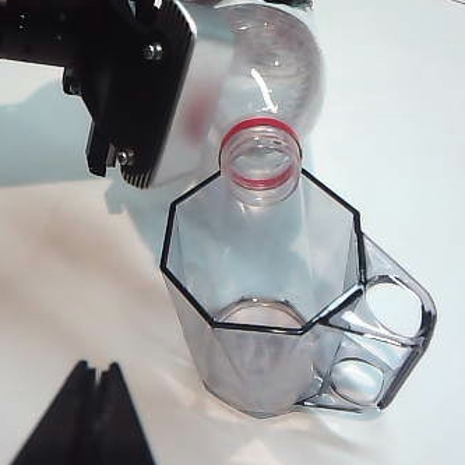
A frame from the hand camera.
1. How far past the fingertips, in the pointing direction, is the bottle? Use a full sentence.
Along where the gripper points, the separation between its tips and the bottle is 15.1 cm.
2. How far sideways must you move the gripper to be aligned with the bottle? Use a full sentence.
The lateral move that lines the hand up with the bottle is 4.4 cm to the right.
